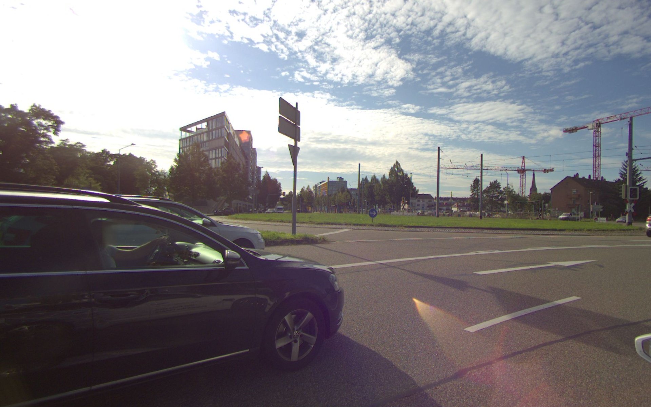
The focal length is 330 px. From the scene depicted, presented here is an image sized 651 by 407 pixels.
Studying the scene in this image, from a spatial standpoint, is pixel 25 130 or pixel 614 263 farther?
pixel 25 130

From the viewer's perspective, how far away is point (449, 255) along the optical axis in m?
9.67

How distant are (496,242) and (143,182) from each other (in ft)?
177

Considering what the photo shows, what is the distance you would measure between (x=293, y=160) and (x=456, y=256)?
677 centimetres

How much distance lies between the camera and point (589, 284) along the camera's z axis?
6.49 m

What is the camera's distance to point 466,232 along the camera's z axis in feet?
55.8

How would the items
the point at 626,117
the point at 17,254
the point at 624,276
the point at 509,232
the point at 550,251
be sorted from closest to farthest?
1. the point at 17,254
2. the point at 624,276
3. the point at 550,251
4. the point at 509,232
5. the point at 626,117

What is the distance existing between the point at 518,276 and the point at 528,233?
1198 cm

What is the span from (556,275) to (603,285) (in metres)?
0.90

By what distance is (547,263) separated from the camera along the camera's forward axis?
8.63 metres

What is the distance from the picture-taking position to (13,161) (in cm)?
4679

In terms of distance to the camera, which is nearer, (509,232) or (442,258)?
(442,258)

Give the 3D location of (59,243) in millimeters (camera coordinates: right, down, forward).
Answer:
(-1549, 205, 1927)

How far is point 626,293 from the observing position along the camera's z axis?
5.88m

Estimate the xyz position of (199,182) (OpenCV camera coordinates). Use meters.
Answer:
(-23.58, -4.20, 61.31)

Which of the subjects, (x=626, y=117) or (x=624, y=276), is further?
(x=626, y=117)

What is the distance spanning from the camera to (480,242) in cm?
1301

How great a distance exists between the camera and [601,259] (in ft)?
30.5

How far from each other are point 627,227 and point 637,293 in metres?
23.0

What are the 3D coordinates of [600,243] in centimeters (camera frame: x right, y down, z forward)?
(1068, 143, 1309)

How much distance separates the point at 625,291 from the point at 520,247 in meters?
5.91

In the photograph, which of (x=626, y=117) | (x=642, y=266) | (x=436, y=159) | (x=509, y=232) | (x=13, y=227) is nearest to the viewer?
(x=13, y=227)

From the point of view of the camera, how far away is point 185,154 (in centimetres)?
6225
